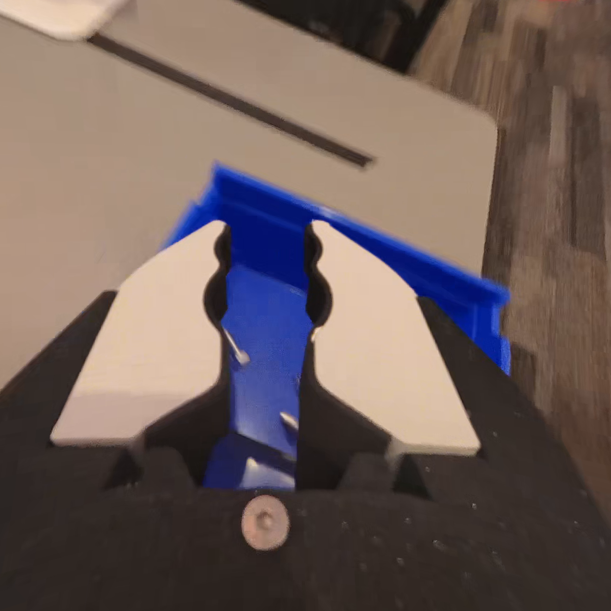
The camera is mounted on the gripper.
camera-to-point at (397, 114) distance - 0.460 m.
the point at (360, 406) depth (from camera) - 0.072 m.
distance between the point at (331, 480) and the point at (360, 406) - 0.198 m.
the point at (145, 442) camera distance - 0.064 m.
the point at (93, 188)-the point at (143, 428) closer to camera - The point at (143, 428).
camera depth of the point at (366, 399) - 0.073 m.
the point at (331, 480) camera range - 0.251 m.
